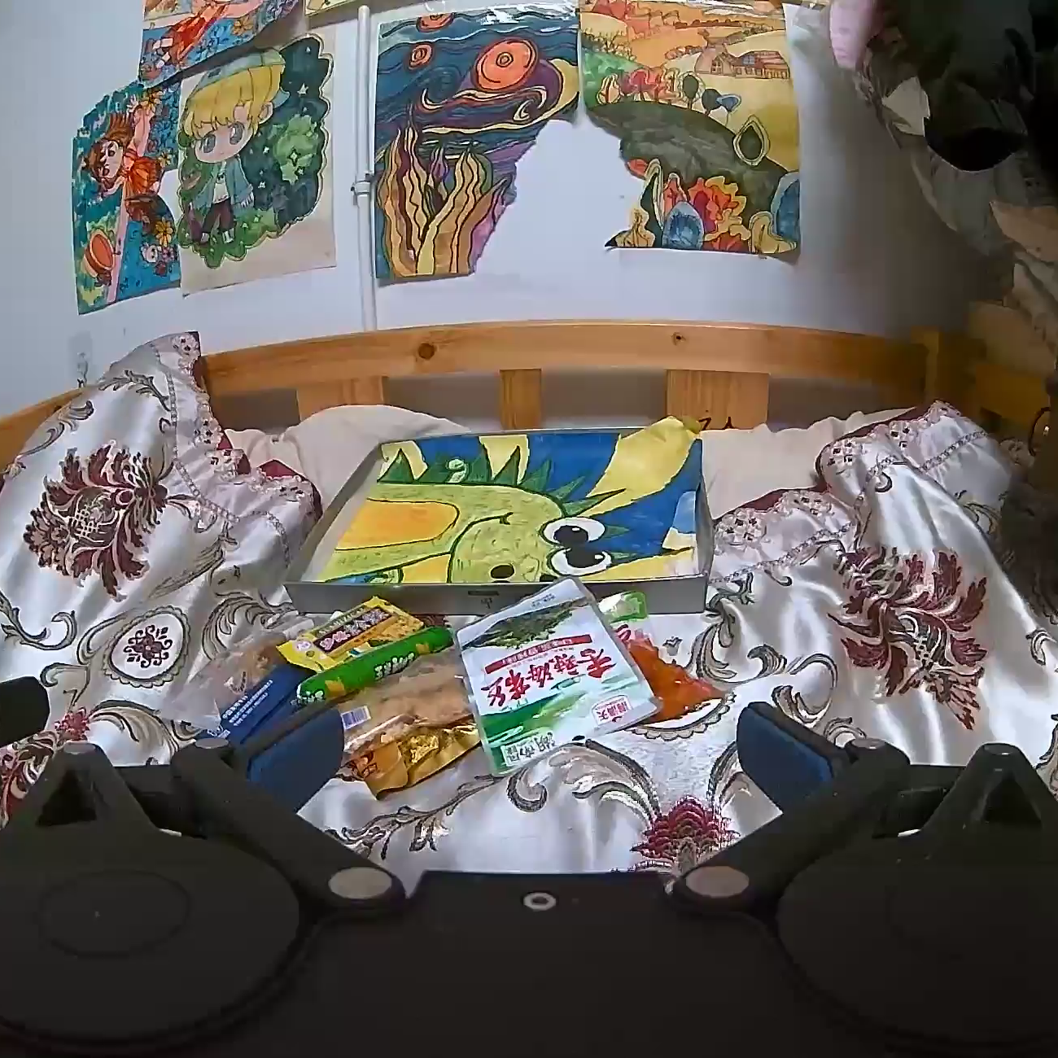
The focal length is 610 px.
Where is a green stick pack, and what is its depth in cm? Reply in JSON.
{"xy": [369, 668], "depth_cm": 38.6}
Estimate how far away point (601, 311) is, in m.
0.69
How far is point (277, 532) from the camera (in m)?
0.54
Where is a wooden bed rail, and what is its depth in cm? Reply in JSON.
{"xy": [574, 338], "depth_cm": 64.6}
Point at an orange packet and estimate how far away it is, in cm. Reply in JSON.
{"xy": [675, 679], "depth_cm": 36.0}
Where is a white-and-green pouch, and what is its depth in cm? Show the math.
Position in the image: (557, 675)
Endpoints: (472, 711), (620, 640)
Span in the image = √((620 - 472)² + (711 - 640)²) = 164 px
True span ≈ 10.1 cm
Depth = focal length × true span / span in the image = 610 × 10.1 / 164 = 37.6 cm
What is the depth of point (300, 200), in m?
0.66
